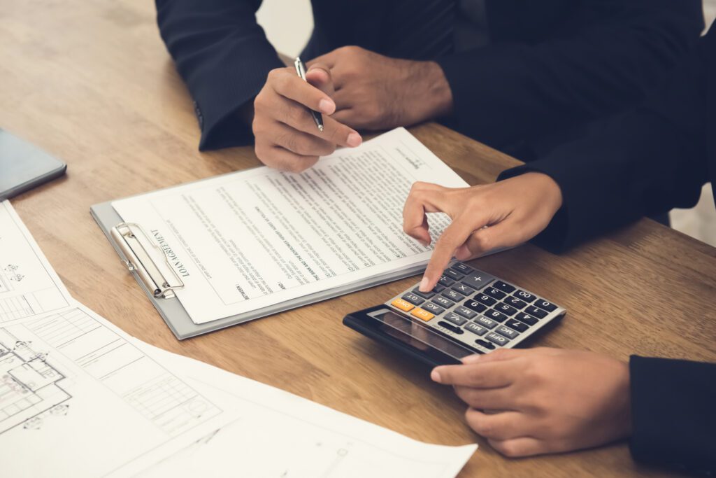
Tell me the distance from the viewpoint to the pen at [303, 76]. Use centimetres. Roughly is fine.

Its depth is about 105 centimetres.

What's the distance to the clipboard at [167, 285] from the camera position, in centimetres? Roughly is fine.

Its depth is about 89 centimetres.

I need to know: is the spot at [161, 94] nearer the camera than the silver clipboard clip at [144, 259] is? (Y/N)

N

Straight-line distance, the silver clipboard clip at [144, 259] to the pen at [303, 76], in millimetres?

~256 millimetres

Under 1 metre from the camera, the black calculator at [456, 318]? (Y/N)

Y

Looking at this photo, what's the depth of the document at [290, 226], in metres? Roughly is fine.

The document at [290, 226] sits about 0.98 metres away.

